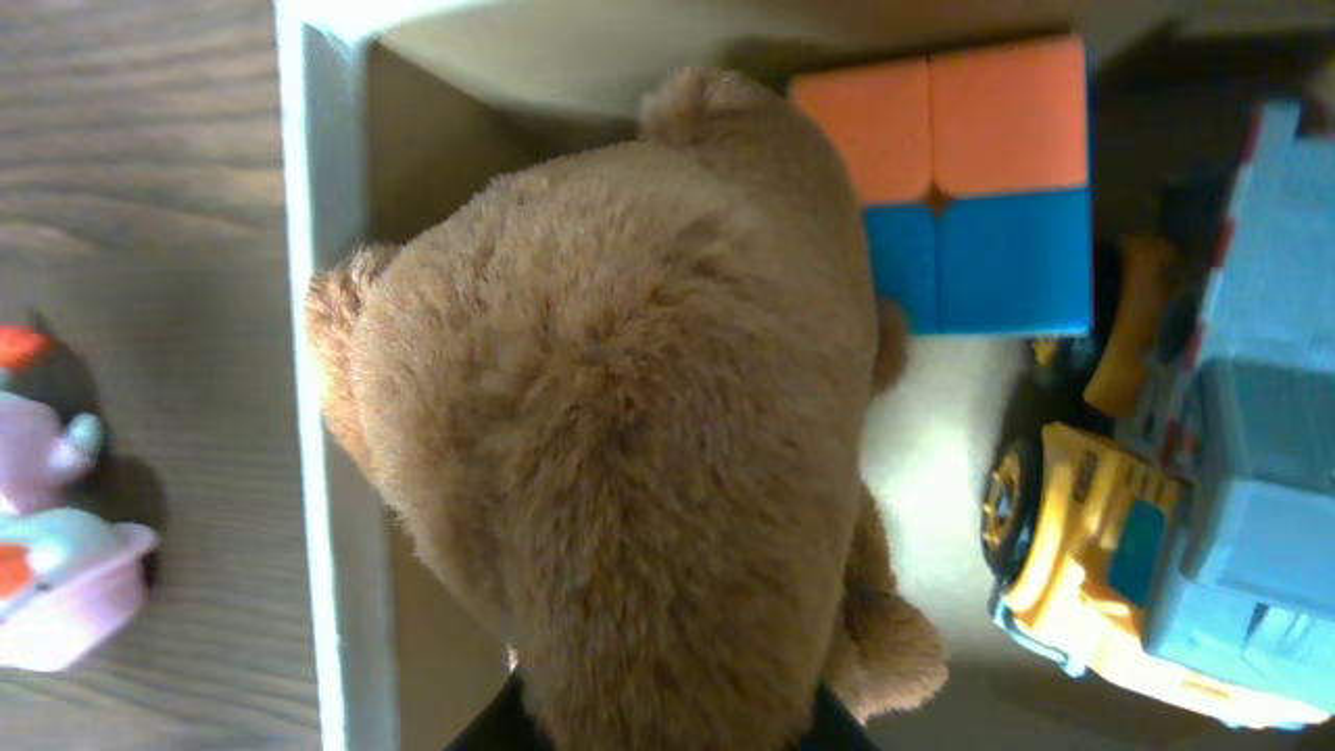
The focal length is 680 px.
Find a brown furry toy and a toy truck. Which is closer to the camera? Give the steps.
Brown furry toy: at (610, 357), depth ~ 6.5 cm
Toy truck: at (1160, 522), depth ~ 11.0 cm
Depths: 6.5 < 11.0
Closer: brown furry toy
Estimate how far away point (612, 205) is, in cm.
7.2
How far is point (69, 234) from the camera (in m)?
0.26
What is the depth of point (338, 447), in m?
0.10
